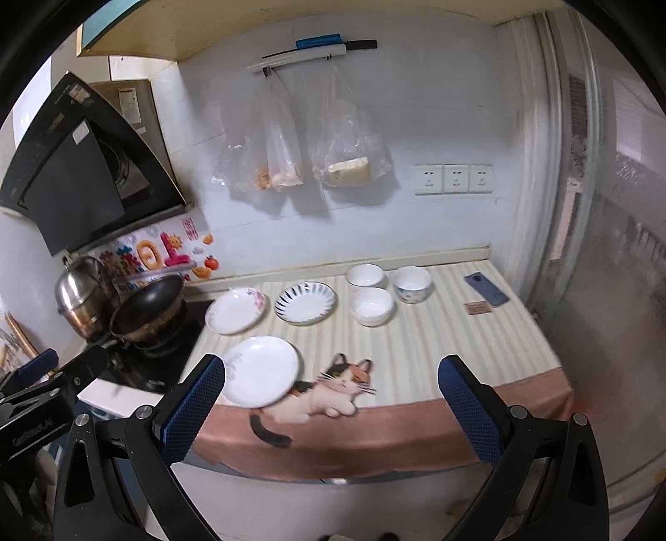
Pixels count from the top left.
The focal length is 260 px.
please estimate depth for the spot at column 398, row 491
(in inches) Somewhere near 31.8 in.
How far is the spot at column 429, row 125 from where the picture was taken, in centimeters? Its depth is about 54.8 cm.
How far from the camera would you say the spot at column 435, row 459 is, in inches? Looks like 17.0 in.
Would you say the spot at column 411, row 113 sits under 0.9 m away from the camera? yes
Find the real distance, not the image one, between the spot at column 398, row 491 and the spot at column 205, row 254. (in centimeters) They're about 123.7 cm apart.
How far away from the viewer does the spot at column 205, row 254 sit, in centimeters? 80.9 cm from the camera.
